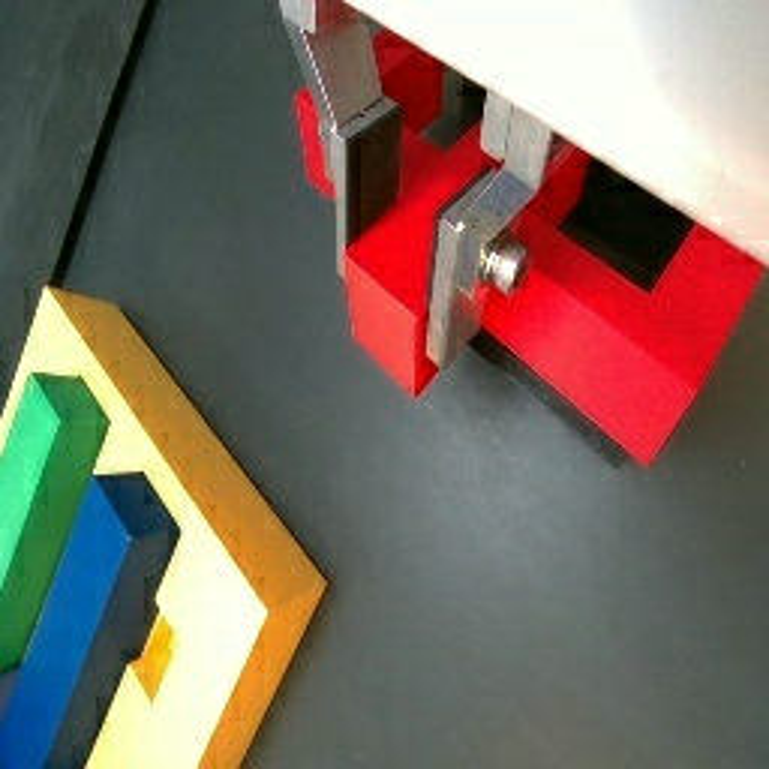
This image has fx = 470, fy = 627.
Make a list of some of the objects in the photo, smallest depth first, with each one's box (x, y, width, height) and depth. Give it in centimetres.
yellow puzzle board: [0, 288, 324, 481]; 21.8 cm
blue block: [0, 475, 177, 294]; 22.1 cm
green block: [0, 375, 108, 298]; 24.7 cm

